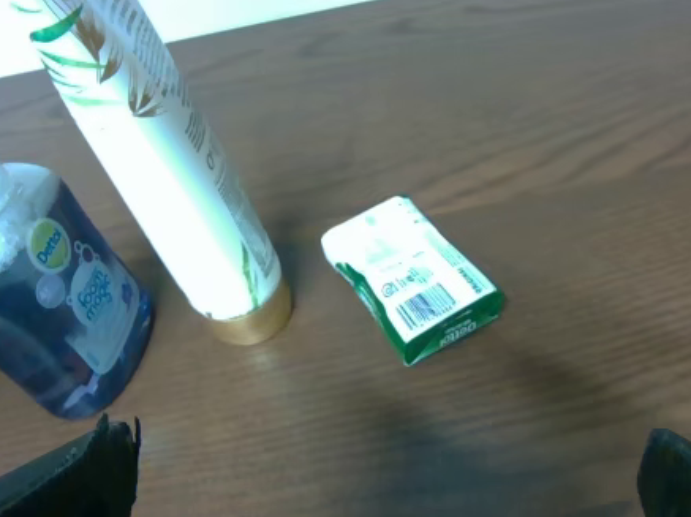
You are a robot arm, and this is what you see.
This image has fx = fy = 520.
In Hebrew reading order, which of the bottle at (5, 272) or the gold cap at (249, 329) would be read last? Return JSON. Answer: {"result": "the bottle"}
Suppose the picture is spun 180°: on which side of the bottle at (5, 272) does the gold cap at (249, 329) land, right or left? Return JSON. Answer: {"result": "left"}
